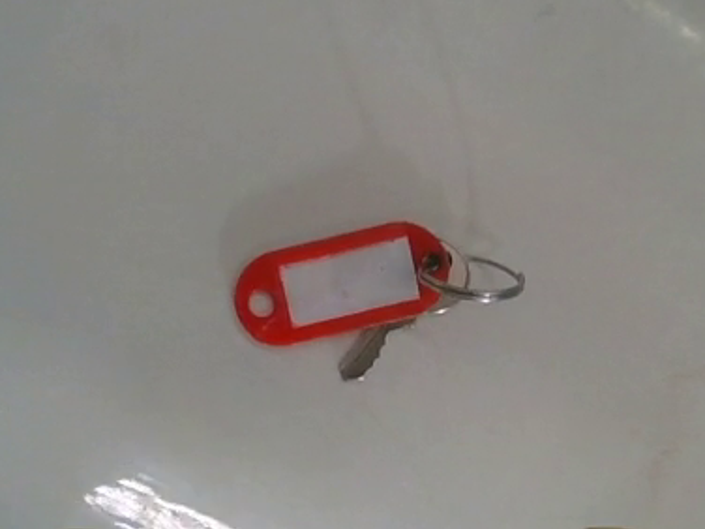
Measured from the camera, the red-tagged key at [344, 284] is 16.8 centimeters away.
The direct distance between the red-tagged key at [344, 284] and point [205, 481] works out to 5.5 centimeters.
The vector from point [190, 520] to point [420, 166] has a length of 9.7 centimeters.
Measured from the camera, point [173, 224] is 16.5 centimeters away.
